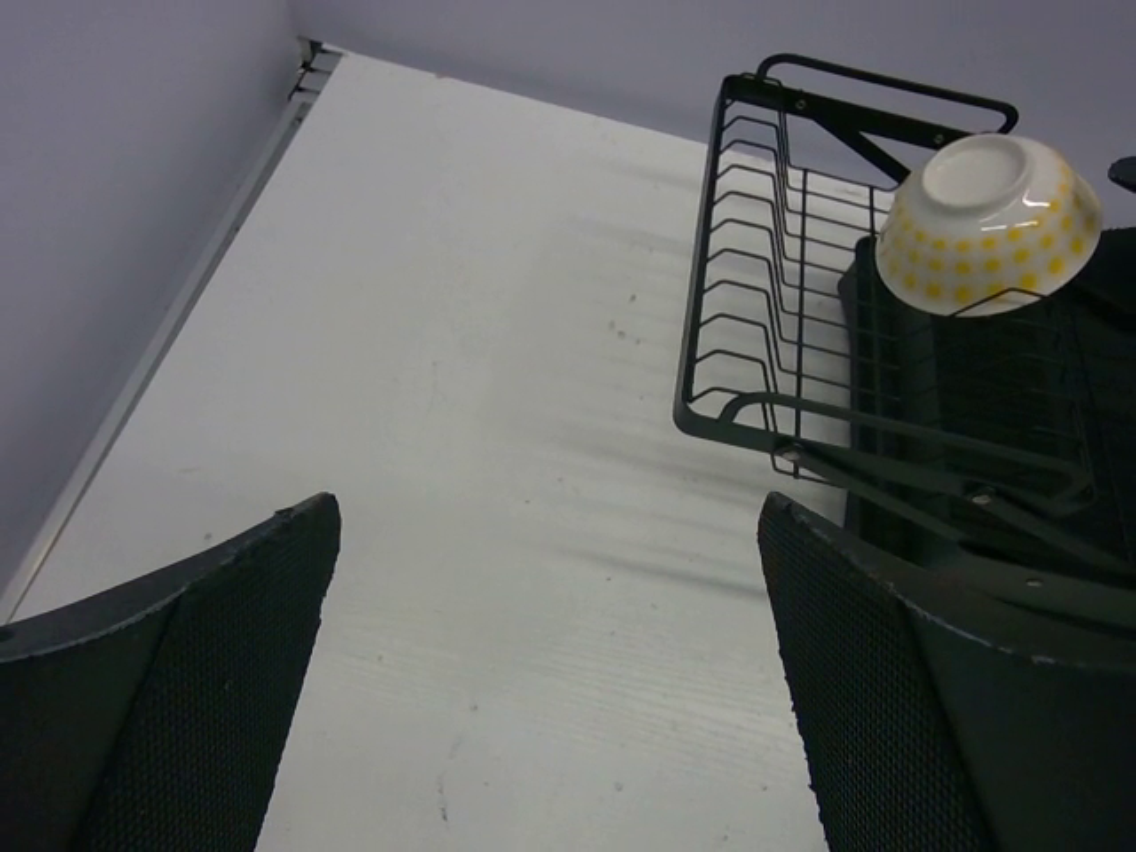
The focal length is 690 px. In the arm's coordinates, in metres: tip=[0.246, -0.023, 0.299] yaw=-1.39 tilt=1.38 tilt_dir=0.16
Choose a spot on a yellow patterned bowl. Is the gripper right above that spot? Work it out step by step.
Yellow patterned bowl: at (991, 226)
Going straight down, the gripper lands at: (492, 732)
Offset right in the image ≈ 0.248 m
Offset up in the image ≈ 0.232 m
Image right, in the arm's axes = (cos(yaw), sin(yaw)) = (cos(-1.39), sin(-1.39)) = (0.180, -0.984)
Image up, in the arm's axes = (-sin(yaw), cos(yaw)) = (0.984, 0.180)
Move = offset right × image right + offset up × image up = 0.248 × (0.180, -0.984) + 0.232 × (0.984, 0.180) = (0.273, -0.202) m
Target = tip + move = (0.246, -0.023) + (0.273, -0.202) = (0.519, -0.225) m
Length of the move = √(0.273² + (-0.202)²) = 0.340 m
Lined up (within 0.02 m)? 0.340 ≥ 0.02, so no
